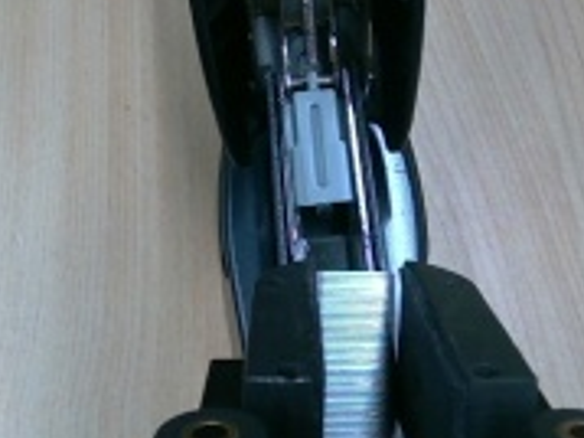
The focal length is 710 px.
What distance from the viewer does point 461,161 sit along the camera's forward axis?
0.202 m

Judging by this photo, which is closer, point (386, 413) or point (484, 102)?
point (386, 413)

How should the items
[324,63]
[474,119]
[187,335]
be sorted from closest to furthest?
[324,63] < [187,335] < [474,119]

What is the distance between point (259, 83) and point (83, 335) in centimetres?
8.0

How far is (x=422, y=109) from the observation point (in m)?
0.210

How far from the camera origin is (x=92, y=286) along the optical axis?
0.191m

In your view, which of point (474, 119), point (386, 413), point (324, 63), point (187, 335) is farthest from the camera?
point (474, 119)

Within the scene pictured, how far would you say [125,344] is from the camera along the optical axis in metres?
0.184

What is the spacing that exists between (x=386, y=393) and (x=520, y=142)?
125mm

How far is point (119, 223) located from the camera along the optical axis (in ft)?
0.653

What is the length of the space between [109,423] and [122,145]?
81 millimetres

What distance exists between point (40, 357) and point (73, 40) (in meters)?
0.102

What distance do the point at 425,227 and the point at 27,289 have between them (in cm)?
10.8

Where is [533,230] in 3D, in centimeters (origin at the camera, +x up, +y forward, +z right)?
(-0.3, 19.1, 6.5)

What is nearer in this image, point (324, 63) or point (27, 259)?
point (324, 63)

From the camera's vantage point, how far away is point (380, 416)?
9.9 cm

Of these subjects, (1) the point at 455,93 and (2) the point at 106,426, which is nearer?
(2) the point at 106,426

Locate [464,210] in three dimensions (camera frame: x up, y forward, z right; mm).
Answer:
(2, 195, 48)

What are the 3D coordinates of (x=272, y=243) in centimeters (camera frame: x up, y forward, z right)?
(-0.6, 16.9, -0.5)

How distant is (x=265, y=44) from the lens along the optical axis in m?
0.164

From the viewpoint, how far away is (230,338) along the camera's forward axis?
182 millimetres

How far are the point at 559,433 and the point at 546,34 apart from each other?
0.585 ft

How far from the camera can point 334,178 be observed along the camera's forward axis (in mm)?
154
